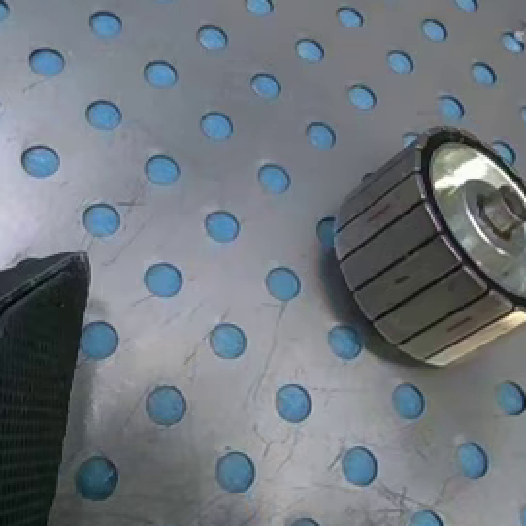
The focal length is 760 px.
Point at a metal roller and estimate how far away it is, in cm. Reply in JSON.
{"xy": [451, 257], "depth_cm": 11.0}
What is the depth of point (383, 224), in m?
0.120
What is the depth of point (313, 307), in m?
0.131
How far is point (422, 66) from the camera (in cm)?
16.4
